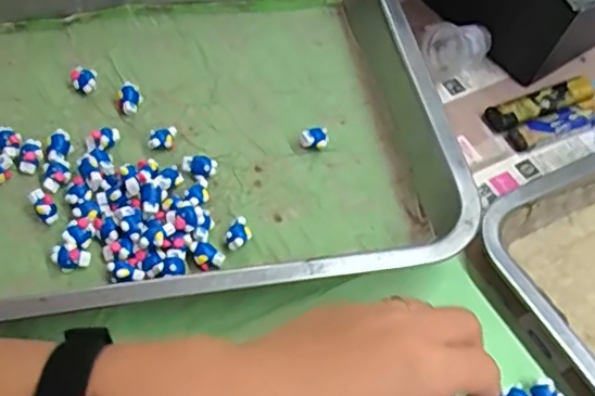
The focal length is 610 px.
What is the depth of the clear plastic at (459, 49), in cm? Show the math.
Edges: (420, 48), (490, 48)
True size ≈ 5.1 cm
Apparent size = 490 - 420 = 70 px
Depth = focal length · true size / apparent size = 610 · 5.1 / 70 = 44.4 cm
